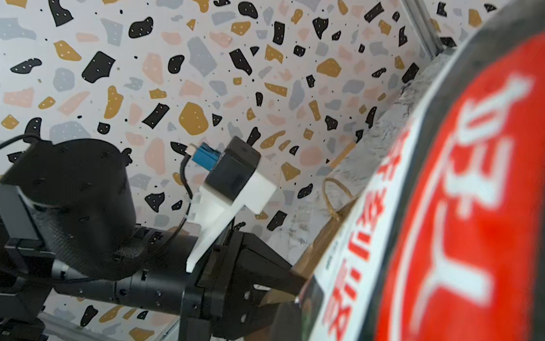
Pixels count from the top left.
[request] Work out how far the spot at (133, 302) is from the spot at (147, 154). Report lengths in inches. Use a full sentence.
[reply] Between the spot at (133, 302) and the spot at (147, 154), the distance is 17.8 inches.
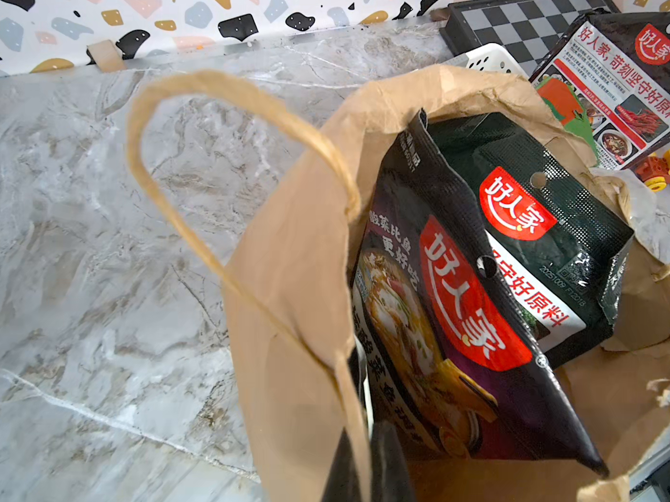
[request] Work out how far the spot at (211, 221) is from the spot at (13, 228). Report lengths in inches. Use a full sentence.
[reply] Between the spot at (211, 221) and the spot at (13, 228), the distance is 8.0 inches.
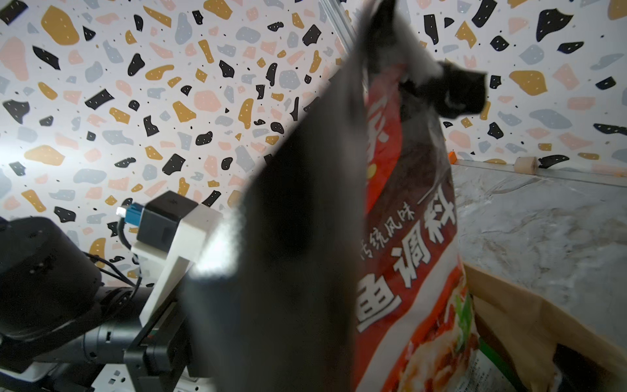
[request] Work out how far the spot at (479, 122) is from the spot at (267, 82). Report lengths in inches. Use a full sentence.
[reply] Between the spot at (479, 122) and the spot at (267, 82), the distance is 21.3 inches.
